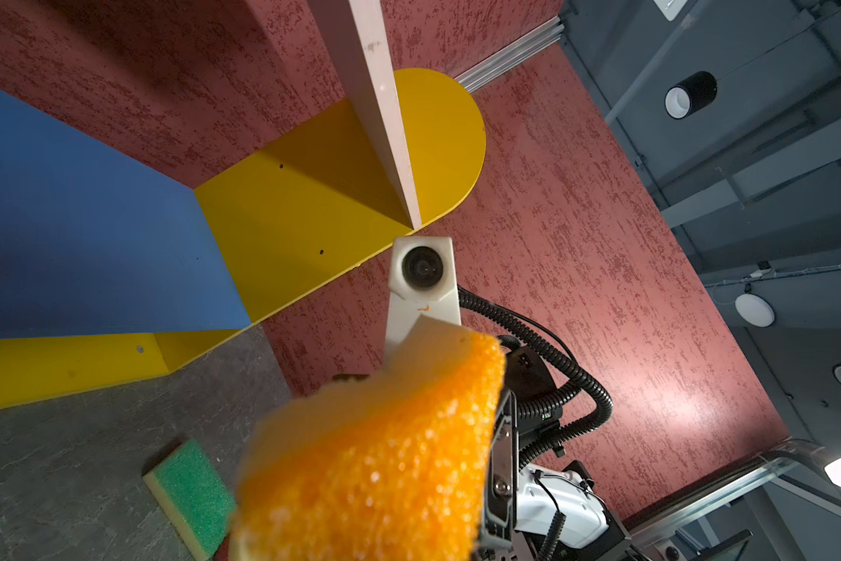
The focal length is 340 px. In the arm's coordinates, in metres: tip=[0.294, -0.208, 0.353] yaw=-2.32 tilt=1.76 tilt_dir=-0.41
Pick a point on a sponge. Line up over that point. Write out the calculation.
Sponge: pixel (193, 496)
Spot straight below the gripper: below the picture
Offset right in the picture ≈ 0.043 m
Offset up in the picture ≈ 0.298 m
Picture right, in the arm's axes = (cos(yaw), sin(yaw)) = (cos(-2.32), sin(-2.32)) = (-0.681, -0.732)
Picture up, in the arm's axes = (-sin(yaw), cos(yaw)) = (0.732, -0.681)
Move = offset right × picture right + offset up × picture up = 0.043 × (-0.681, -0.732) + 0.298 × (0.732, -0.681) = (0.189, -0.234) m
Target = tip + move = (0.294, -0.208) + (0.189, -0.234) = (0.483, -0.442) m
Distance to move = √(0.189² + (-0.234)²) = 0.301 m
Lined up before the move (within 0.02 m)? 0.301 ≥ 0.02, so no
